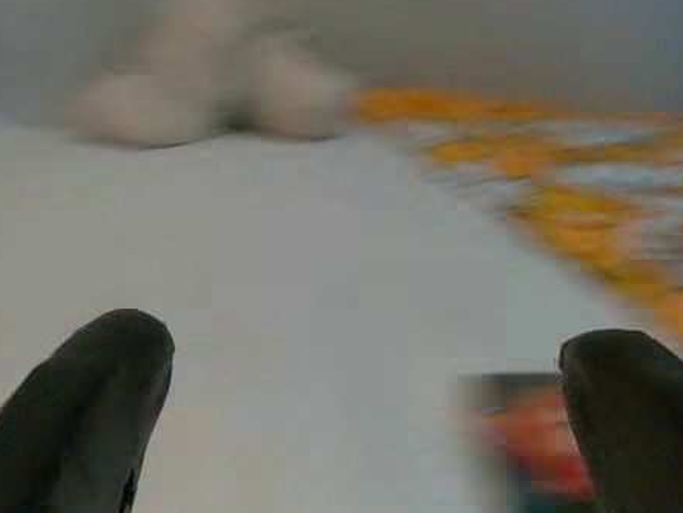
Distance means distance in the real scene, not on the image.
Q1. Report the point-to-point distance between the point at column 43, row 403 and the point at column 642, row 498.
A1. About 7.4 cm

Q2. Depth estimate for the point at column 409, row 188, please.
A2. About 84.6 cm

Q3. Does the point at column 413, row 163 lie beyond 40 cm of the camera?
A3. Yes

Q4. Measure how far the point at column 409, row 188 and the point at column 594, row 461 are from each other.
A4. About 76.3 cm

Q5. Tell me which of the point at column 591, row 455 and the point at column 25, row 406 sits nearer to the lens.
A5. The point at column 25, row 406

Q6. Please compare the point at column 43, row 403 and the point at column 594, row 461 and say which is nearer to the camera.
A6. The point at column 43, row 403

Q7. Compute the depth of the point at column 642, row 498 in camera coordinates.
A7. About 7.9 cm

Q8. I'd like to know the distance between the point at column 591, row 455 and the point at column 413, row 163.
A8. About 85.8 cm

